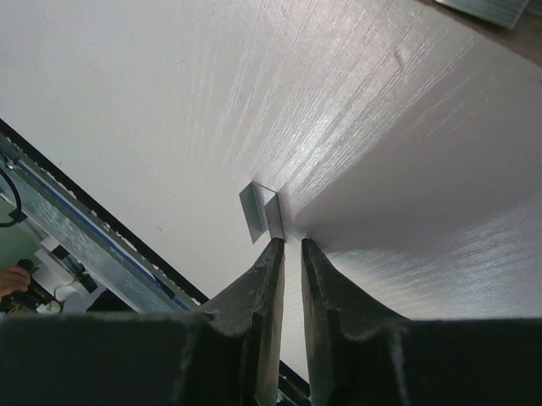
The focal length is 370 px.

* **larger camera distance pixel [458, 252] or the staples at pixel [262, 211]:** the staples at pixel [262, 211]
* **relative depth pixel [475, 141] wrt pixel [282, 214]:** -3 inches
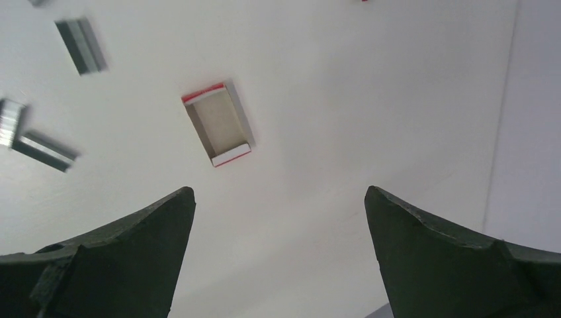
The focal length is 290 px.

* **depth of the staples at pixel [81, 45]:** 8 inches
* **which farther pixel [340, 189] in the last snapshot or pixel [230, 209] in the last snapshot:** pixel [340, 189] in the last snapshot
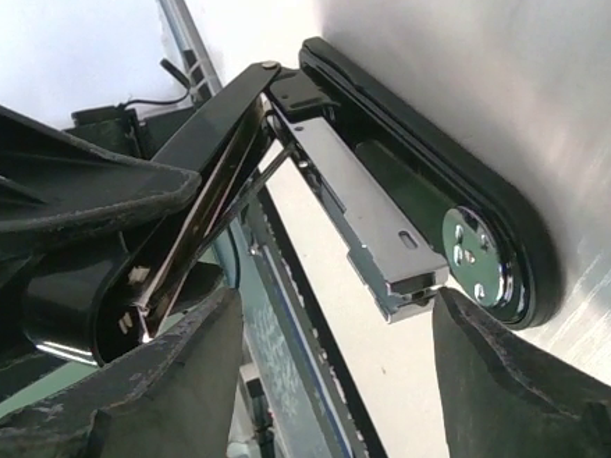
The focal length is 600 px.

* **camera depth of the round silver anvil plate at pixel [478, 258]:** 6 inches
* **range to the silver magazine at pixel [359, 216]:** 7 inches
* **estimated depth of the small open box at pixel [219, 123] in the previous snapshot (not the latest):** 10 inches
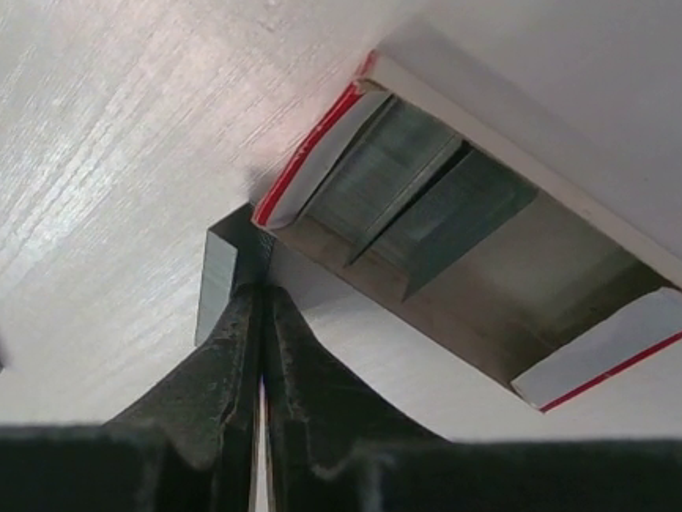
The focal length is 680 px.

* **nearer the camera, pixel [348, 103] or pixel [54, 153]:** pixel [348, 103]
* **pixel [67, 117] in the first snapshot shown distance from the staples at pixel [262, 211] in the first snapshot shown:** 6 inches
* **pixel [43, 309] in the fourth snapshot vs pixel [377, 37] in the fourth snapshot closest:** pixel [377, 37] in the fourth snapshot
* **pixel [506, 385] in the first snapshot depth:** 1 inch
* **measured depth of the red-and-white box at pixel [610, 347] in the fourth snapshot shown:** 5 inches
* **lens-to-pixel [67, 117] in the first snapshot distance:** 9 inches
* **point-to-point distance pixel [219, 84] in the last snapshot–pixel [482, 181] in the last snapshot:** 2 inches
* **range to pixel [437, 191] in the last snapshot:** 4 inches
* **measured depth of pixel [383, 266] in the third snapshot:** 6 inches
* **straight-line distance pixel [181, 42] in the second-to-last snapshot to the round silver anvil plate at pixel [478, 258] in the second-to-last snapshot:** 24 inches
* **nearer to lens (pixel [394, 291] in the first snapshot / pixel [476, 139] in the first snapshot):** pixel [476, 139] in the first snapshot
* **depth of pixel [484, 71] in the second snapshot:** 14 inches
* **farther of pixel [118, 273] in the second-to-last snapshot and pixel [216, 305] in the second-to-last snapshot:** pixel [118, 273] in the second-to-last snapshot
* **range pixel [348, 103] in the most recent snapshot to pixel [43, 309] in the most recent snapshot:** 5 inches
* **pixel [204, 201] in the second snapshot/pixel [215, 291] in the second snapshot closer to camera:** pixel [204, 201] in the second snapshot
